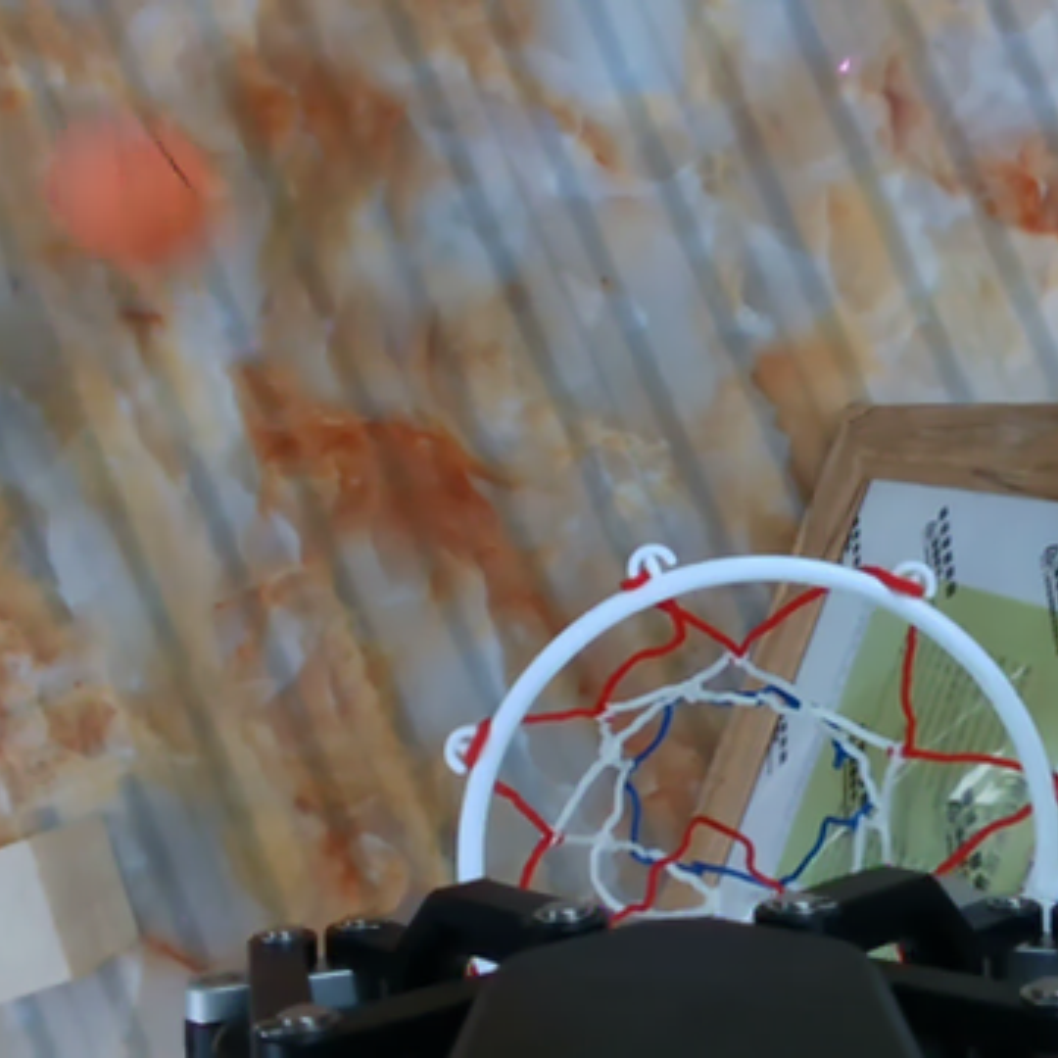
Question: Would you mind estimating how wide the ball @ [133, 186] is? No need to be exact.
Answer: about 8 centimetres

